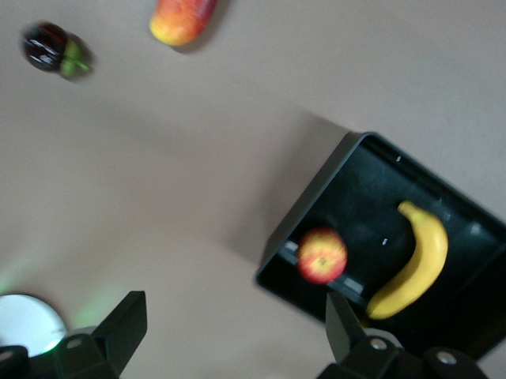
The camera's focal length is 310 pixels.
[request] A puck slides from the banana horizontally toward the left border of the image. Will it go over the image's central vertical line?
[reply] yes
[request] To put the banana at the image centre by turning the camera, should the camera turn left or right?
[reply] right
